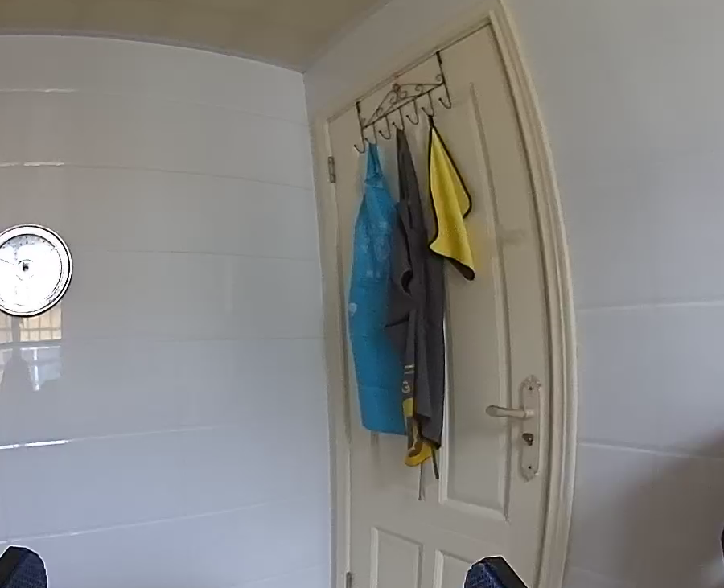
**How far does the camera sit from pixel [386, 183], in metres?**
1.62

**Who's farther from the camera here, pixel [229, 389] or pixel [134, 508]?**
pixel [229, 389]

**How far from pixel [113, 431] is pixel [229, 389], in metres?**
0.42

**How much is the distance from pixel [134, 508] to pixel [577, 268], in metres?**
1.43

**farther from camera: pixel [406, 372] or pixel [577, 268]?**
pixel [406, 372]

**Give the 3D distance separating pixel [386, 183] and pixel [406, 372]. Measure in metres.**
0.61

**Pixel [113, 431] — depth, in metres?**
1.40

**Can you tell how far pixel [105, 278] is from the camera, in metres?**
1.45

